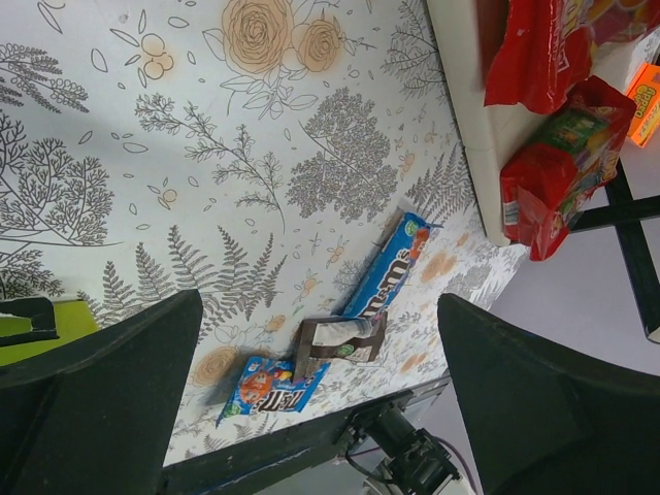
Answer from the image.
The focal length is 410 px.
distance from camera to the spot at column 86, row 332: 192 millimetres
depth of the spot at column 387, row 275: 372 millimetres
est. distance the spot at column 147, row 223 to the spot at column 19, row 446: 161 millimetres
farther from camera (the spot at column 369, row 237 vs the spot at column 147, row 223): the spot at column 369, row 237
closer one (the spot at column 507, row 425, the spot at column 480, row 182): the spot at column 507, row 425
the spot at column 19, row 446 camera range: 62 millimetres
